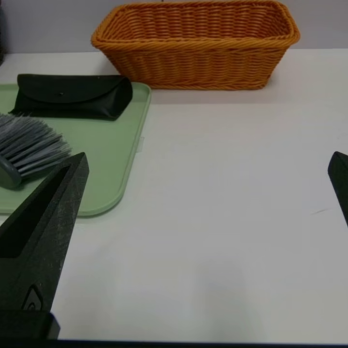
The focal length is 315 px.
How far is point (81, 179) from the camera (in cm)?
11.1
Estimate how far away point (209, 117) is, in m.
0.433
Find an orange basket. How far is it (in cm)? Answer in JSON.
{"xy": [197, 46], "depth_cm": 41.1}
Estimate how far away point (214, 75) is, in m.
0.464
